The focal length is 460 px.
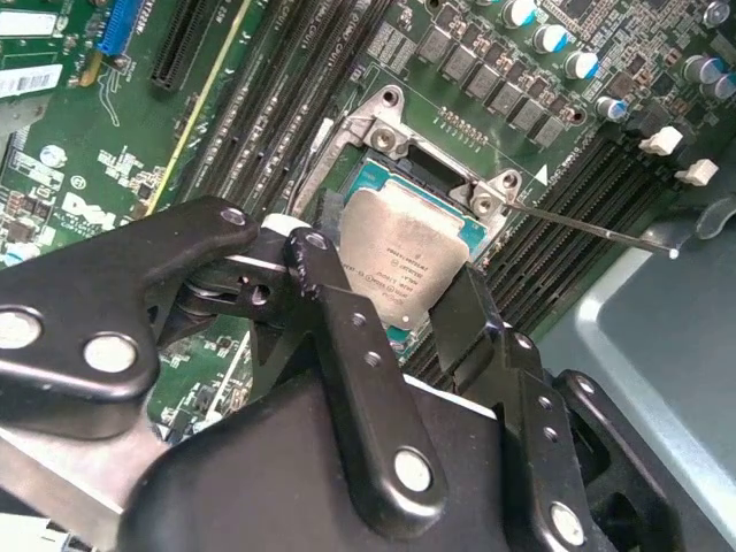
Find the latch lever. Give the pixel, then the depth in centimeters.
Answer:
(598, 230), 13.3 centimeters

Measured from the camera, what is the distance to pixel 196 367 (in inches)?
8.50

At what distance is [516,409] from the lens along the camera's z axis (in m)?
0.089

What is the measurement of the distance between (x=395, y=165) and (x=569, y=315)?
0.358 ft

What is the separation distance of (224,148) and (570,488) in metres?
0.149

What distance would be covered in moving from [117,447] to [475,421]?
0.199ft

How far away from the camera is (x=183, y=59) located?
0.491 feet

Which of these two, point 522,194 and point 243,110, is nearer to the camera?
point 243,110

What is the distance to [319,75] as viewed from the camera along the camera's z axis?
157 mm

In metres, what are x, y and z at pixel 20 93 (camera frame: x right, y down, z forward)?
(-0.091, -0.047, 0.118)

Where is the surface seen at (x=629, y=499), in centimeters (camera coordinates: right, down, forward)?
(5.3, 4.6, 9.1)

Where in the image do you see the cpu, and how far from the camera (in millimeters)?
(405,259), 144 millimeters

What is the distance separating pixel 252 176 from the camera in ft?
0.564

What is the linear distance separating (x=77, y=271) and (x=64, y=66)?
3.82 inches

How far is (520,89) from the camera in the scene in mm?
162

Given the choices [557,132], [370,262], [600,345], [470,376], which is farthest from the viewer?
[600,345]

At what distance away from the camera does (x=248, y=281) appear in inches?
4.05

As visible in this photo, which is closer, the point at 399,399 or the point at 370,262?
the point at 399,399

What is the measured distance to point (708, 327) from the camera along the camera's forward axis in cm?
15.5
